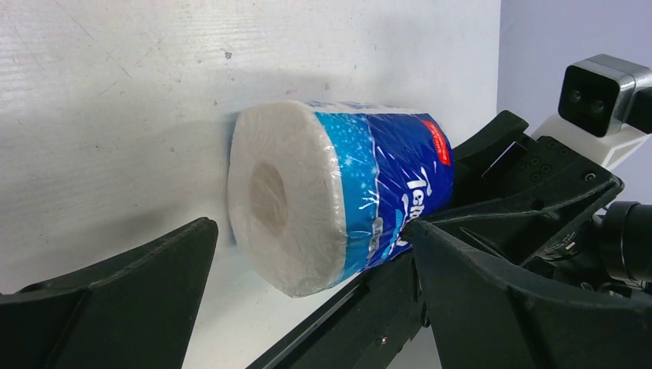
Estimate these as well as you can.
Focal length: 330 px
(1) Tell me how wide the blue-wrapped paper towel roll at (340,171) is.
Options: 5 cm | 3 cm | 9 cm
Solution: 9 cm
(2) How long is the blue-wrapped paper towel roll at (340,171) in reality?
Options: 14 cm | 20 cm
Solution: 14 cm
